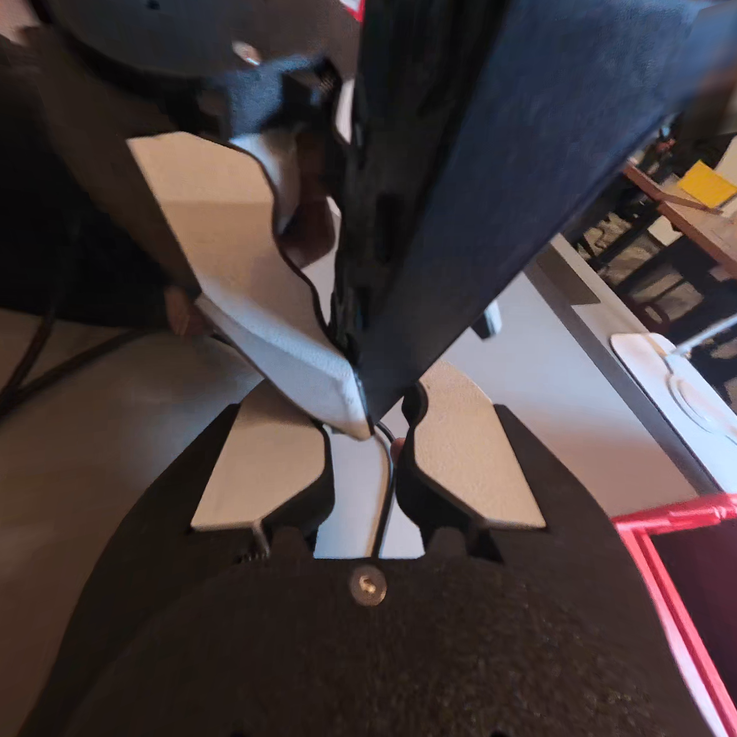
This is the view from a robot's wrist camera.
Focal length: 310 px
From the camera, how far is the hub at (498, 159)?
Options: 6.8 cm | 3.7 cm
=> 3.7 cm
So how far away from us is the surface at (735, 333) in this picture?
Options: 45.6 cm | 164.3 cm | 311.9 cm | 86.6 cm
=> 164.3 cm
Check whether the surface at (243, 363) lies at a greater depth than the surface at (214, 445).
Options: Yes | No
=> Yes
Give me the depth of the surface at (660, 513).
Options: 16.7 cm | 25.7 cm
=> 16.7 cm
